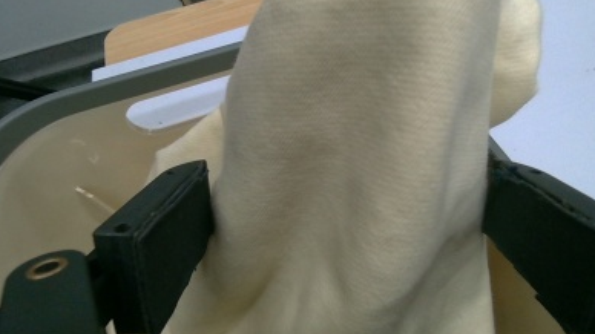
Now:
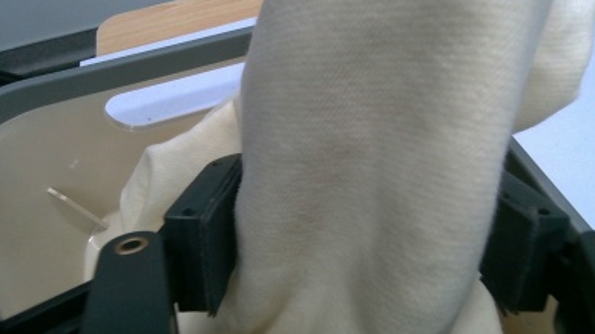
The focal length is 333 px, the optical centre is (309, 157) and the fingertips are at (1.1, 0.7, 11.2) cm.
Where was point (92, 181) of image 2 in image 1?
[115, 180]
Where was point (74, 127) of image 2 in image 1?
[99, 132]
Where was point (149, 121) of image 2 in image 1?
[162, 125]
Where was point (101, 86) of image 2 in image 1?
[119, 96]
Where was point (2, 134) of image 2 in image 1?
[36, 141]
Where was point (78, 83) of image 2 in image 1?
[98, 95]
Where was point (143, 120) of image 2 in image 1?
[156, 124]
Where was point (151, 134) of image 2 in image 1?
[165, 136]
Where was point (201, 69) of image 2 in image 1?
[207, 78]
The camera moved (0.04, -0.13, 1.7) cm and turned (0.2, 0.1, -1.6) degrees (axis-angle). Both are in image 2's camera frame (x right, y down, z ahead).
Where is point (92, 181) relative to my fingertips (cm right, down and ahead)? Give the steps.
Match in image 1: (115, 180)
Lens distortion: small
With the camera's turn undone = (115, 180) rotated by (-0.2, -0.1, 1.6) degrees = (114, 176)
Disparity in x = 114 - 92 = 22 px
Pixels from centre = 114 - 309 = -195 px
Depth = (focal length * move right - pixels from centre * move ahead) / disparity = (333 * 0.04 - (-195) * 1.7) / 22 = (13.32 - (-331.5)) / 22 = 344.82 / 22 = 15.7 cm
Right of the camera = (x - centre x) * depth / focal length = (92 - 309) * 15.7 / 333 = -10.2 cm
Down from the camera = (y - centre y) * depth / focal length = (181 - 157) * 15.7 / 333 = 1.1 cm
Offset = (right, down, depth) - fingertips = (-10.2, 1.1, 15.7) - (1.1, 0.7, 11.2) = (-11.3, 0.4, 4.5) cm
Would closing now pinch that exact spot? no
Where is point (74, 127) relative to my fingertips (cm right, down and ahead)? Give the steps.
Match in image 1: (99, 132)
Lens distortion: small
With the camera's turn undone = (99, 132) rotated by (-0.2, -0.1, 1.6) degrees = (99, 127)
Disparity in x = 99 - 74 = 25 px
Pixels from centre = 99 - 309 = -210 px
Depth = (focal length * move right - pixels from centre * move ahead) / disparity = (333 * 0.04 - (-210) * 1.7) / 25 = (13.32 - (-357)) / 25 = 370.32 / 25 = 14.8 cm
Right of the camera ≈ -10.6 cm
Down from the camera ≈ -1.3 cm
Offset = (right, down, depth) - fingertips = (-10.6, -1.3, 14.8) - (1.1, 0.7, 11.2) = (-11.7, -2.0, 3.6) cm
Would closing now pinch that exact spot? no
